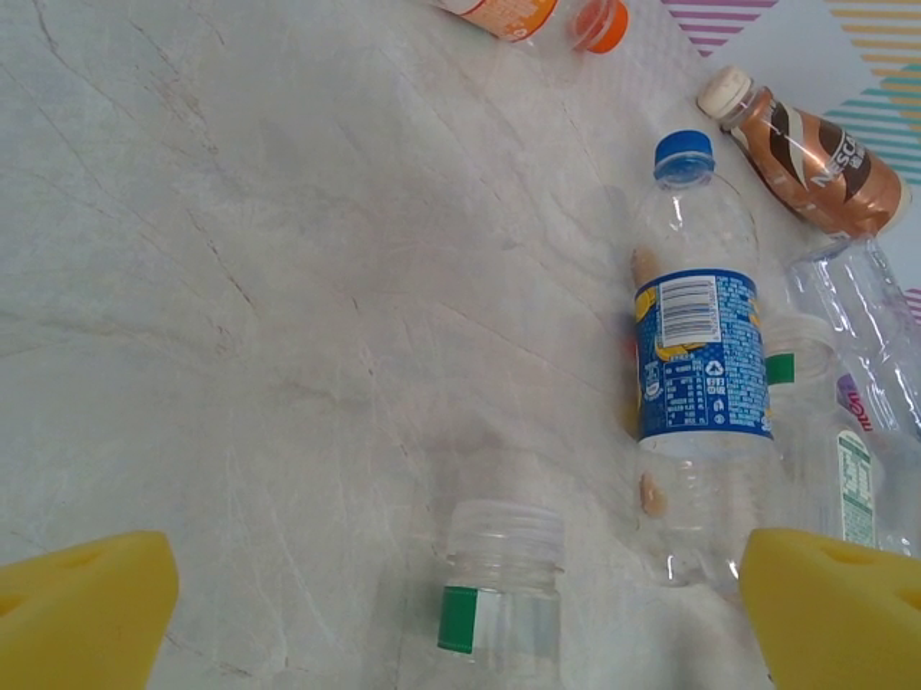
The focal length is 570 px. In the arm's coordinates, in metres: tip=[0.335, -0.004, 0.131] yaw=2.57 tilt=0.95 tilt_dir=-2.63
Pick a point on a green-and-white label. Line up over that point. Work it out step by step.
Green-and-white label: at (458, 620)
Spot straight below the gripper: (265, 556)
Offset right in the image ≈ 0.053 m
Offset up in the image ≈ -0.019 m
Image right, in the arm's axes = (cos(yaw), sin(yaw)) = (cos(2.57), sin(2.57)) = (-0.841, 0.541)
Image up, in the arm's axes = (-sin(yaw), cos(yaw)) = (-0.541, -0.841)
Move = offset right × image right + offset up × image up = 0.053 × (-0.841, 0.541) + (-0.019) × (-0.541, -0.841) = (-0.034, 0.045) m
Target = tip + move = (0.335, -0.004) + (-0.034, 0.045) = (0.301, 0.041) m
Distance to move = √((-0.034)² + 0.045²) = 0.056 m
Lined up already (within 0.02 m)? 0.056 ≥ 0.02, so no
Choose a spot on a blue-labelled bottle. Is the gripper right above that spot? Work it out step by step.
Blue-labelled bottle: at (698, 361)
Spot straight below the gripper: (265, 556)
Offset right in the image ≈ 0.163 m
Offset up in the image ≈ 0.079 m
Image right, in the arm's axes = (cos(yaw), sin(yaw)) = (cos(2.57), sin(2.57)) = (-0.841, 0.541)
Image up, in the arm's axes = (-sin(yaw), cos(yaw)) = (-0.541, -0.841)
Move = offset right × image right + offset up × image up = 0.163 × (-0.841, 0.541) + 0.079 × (-0.541, -0.841) = (-0.180, 0.022) m
Target = tip + move = (0.335, -0.004) + (-0.180, 0.022) = (0.155, 0.018) m
Distance to move = √((-0.180)² + 0.022²) = 0.181 m
Lined up (within 0.02 m)? 0.181 ≥ 0.02, so no
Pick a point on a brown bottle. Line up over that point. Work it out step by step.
Brown bottle: at (813, 151)
Spot straight below the gripper: (265, 556)
Offset right in the image ≈ 0.325 m
Offset up in the image ≈ 0.255 m
Image right, in the arm's axes = (cos(yaw), sin(yaw)) = (cos(2.57), sin(2.57)) = (-0.841, 0.541)
Image up, in the arm's axes = (-sin(yaw), cos(yaw)) = (-0.541, -0.841)
Move = offset right × image right + offset up × image up = 0.325 × (-0.841, 0.541) + 0.255 × (-0.541, -0.841) = (-0.411, -0.039) m
Target = tip + move = (0.335, -0.004) + (-0.411, -0.039) = (-0.076, -0.043) m
Distance to move = √((-0.411)² + (-0.039)²) = 0.413 m
Lined up already (within 0.02 m)? 0.413 ≥ 0.02, so no
